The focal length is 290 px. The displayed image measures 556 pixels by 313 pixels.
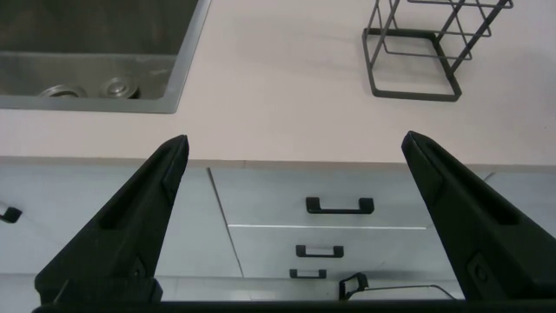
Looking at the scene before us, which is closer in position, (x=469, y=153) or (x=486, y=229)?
(x=486, y=229)

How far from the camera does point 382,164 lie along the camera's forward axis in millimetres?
330

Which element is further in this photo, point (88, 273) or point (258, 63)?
point (258, 63)

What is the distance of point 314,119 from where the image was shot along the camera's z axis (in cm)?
37.0

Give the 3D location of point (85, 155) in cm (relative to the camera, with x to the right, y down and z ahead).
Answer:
(-22.3, -0.5, 32.9)

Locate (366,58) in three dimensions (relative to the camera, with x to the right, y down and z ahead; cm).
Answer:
(14.2, -16.1, 45.2)

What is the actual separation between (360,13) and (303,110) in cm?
32.1

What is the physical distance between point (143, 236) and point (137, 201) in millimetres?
13

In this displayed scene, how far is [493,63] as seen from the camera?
1.529 ft

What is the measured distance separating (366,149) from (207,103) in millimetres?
216

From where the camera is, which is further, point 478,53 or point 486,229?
point 478,53

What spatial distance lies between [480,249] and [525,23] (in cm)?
71.8

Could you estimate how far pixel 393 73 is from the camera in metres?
0.435

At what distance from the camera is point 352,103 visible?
0.390 meters

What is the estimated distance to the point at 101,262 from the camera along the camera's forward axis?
69 millimetres

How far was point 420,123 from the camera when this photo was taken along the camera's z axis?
1.219ft

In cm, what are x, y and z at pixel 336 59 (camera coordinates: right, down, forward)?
(9.6, -16.1, 45.7)

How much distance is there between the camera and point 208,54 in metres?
0.460

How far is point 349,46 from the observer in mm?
482

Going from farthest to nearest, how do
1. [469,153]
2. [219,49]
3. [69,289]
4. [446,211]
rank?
1. [219,49]
2. [469,153]
3. [446,211]
4. [69,289]

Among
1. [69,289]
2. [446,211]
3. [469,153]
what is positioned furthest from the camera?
[469,153]

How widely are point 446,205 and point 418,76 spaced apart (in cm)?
39.5

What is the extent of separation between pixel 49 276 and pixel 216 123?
0.308 metres
